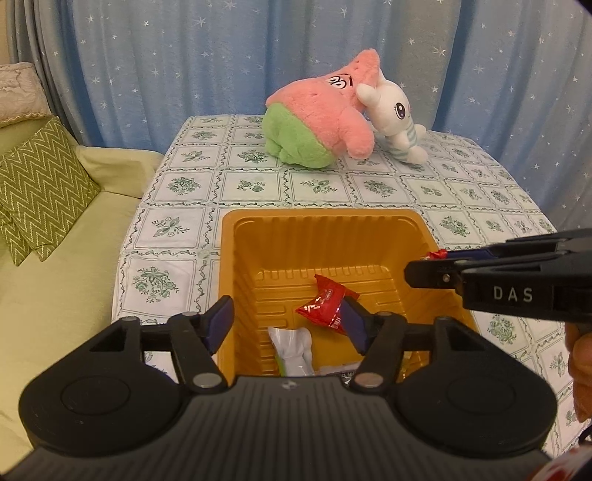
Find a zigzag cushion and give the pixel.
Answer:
[40, 184]

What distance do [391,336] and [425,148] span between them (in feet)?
1.959

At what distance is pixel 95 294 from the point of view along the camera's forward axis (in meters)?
0.601

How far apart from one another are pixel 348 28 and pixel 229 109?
424 millimetres

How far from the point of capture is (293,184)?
1.340 feet

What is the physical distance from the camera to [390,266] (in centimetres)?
30.8

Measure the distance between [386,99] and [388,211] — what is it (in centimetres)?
23.1

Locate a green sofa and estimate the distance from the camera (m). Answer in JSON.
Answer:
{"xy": [55, 259], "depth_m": 0.649}

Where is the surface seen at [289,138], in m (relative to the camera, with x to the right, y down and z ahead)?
(0.001, -0.142, 0.395)

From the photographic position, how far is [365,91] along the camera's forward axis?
386mm

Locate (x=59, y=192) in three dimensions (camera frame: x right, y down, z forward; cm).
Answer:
(-77.9, -14.0, 69.3)

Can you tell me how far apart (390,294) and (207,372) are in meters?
0.264

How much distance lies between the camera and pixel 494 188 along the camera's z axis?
0.475 meters

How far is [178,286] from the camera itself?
0.892 feet

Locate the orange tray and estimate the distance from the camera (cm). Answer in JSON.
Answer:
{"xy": [418, 236], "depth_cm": 27.4}

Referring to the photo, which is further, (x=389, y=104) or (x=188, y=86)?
(x=188, y=86)

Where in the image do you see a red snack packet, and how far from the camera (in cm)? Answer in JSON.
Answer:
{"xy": [326, 305], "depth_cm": 24.3}

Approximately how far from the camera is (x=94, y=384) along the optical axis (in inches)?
1.91

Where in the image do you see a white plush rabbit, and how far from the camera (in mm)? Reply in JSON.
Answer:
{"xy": [392, 114], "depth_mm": 403}

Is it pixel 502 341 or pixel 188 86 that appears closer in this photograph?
pixel 502 341

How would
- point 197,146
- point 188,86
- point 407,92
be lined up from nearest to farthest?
point 197,146 < point 407,92 < point 188,86

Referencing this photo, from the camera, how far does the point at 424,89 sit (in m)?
0.573

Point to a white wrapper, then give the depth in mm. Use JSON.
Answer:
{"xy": [292, 348], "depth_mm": 219}
